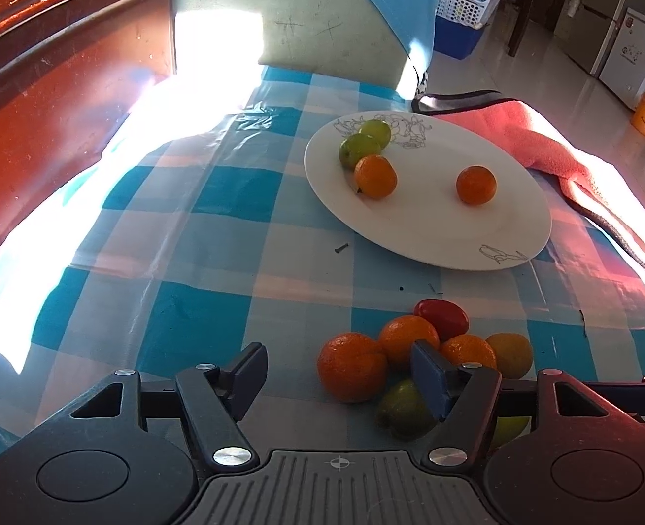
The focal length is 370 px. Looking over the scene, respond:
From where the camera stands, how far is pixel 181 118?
328mm

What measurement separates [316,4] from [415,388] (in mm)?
397

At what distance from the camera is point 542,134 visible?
1.074ft

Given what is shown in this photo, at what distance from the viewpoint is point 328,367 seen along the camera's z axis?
0.531ft

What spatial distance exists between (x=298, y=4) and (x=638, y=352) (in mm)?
477

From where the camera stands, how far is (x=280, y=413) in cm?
16.5

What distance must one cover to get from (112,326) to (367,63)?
0.38 m

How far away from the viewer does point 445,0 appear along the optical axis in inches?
52.52

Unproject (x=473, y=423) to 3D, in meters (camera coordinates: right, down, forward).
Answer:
(0.032, 0.035, 0.069)

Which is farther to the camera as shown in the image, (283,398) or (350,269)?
(350,269)

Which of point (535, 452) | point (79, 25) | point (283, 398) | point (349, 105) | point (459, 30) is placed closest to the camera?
point (535, 452)

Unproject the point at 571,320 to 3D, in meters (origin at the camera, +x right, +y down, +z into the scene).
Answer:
(0.174, 0.042, 0.213)

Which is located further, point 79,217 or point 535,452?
point 79,217

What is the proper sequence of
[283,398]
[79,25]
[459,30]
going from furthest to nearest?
[459,30] → [79,25] → [283,398]

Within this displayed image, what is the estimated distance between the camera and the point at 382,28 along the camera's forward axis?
13.93 inches

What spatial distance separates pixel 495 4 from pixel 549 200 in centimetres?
167.6

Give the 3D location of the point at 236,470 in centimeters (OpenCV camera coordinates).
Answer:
(-1.6, 3.7, 5.8)

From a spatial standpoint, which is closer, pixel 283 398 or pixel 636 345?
pixel 283 398

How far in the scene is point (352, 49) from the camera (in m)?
0.38

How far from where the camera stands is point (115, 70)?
0.909 feet

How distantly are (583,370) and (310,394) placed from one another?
0.18m

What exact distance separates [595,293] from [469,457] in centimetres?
25.8

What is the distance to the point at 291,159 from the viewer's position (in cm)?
29.1
